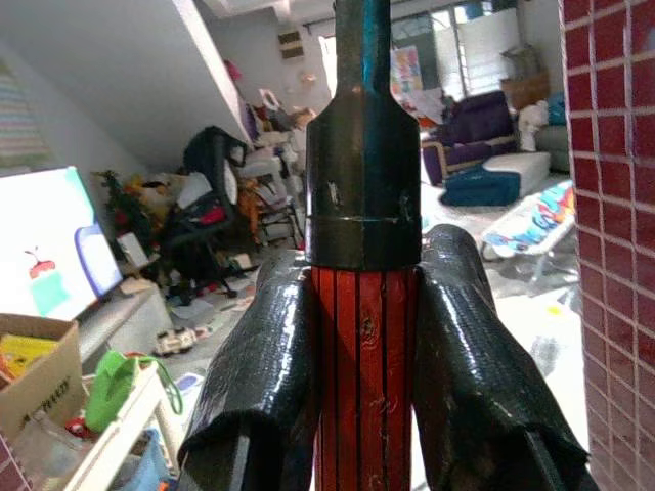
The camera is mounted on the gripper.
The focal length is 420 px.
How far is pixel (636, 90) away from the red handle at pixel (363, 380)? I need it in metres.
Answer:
0.435 m
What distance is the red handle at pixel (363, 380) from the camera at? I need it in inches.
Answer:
3.0 in
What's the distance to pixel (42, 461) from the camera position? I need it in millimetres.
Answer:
777 mm
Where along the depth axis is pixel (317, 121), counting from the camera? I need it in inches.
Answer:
3.0 in
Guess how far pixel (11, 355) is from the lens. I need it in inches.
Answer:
39.7 in
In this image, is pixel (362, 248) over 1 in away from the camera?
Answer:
Yes
